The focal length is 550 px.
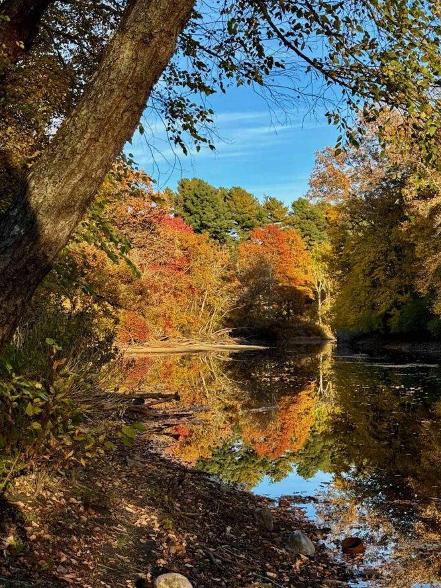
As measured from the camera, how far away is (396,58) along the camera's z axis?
404cm

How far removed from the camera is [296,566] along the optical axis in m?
4.64

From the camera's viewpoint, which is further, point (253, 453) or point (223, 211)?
point (223, 211)

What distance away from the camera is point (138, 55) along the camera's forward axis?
2.77m

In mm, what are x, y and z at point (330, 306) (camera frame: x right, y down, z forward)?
(9225, 1030, 46339)

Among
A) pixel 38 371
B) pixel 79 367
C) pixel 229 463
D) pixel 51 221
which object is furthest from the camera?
pixel 229 463

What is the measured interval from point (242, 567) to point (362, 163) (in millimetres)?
28869

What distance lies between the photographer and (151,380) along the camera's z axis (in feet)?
52.7

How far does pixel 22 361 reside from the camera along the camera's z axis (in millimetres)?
4948

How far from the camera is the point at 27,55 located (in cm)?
534

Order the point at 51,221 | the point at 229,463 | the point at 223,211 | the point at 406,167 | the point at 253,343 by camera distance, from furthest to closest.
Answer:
1. the point at 223,211
2. the point at 253,343
3. the point at 406,167
4. the point at 229,463
5. the point at 51,221

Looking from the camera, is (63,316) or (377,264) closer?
(63,316)

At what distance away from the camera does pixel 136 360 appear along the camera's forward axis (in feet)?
75.9

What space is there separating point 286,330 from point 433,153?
38348 mm

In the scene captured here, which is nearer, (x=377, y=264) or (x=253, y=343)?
(x=377, y=264)

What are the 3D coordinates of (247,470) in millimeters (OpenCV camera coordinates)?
(382, 2448, 7685)

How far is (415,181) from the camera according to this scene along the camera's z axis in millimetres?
4297

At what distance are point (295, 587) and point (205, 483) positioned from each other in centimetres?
239

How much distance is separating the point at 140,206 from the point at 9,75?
1877 centimetres

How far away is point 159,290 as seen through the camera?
26968mm

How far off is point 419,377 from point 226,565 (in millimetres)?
14525

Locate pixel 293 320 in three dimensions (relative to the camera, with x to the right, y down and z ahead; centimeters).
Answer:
(585, 216, 4445)

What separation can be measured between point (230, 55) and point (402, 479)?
5640 millimetres
